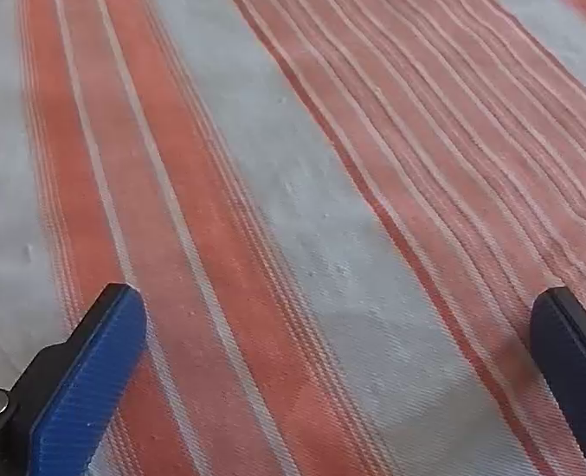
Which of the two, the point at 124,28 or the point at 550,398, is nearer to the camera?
the point at 550,398

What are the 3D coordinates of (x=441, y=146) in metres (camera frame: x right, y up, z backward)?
(0.040, 0.024, -0.140)

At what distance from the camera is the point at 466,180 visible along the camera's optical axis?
134 millimetres

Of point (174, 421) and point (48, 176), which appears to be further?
point (48, 176)

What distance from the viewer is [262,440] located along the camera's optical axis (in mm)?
109

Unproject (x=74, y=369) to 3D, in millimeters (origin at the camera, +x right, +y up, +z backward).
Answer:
(-38, -24, -86)

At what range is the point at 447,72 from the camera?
153mm

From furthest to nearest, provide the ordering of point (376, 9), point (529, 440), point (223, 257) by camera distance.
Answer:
point (376, 9)
point (223, 257)
point (529, 440)

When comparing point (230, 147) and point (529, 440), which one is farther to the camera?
point (230, 147)

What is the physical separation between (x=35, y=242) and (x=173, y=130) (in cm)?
5.1

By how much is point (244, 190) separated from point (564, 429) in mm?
98

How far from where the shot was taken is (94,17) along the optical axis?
0.588 ft

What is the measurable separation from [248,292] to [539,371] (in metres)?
0.069

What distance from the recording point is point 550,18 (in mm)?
162

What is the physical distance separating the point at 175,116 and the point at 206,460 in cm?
9.6

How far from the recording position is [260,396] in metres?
0.113

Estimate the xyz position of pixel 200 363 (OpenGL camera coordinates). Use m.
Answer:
(-0.021, -0.029, -0.118)

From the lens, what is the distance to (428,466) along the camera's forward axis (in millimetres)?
103

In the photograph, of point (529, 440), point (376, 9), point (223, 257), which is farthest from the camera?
point (376, 9)

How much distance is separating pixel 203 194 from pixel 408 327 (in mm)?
62

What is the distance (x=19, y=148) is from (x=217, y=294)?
0.083 m

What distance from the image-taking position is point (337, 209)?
0.133 metres

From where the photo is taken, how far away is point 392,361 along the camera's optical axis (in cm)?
11.5
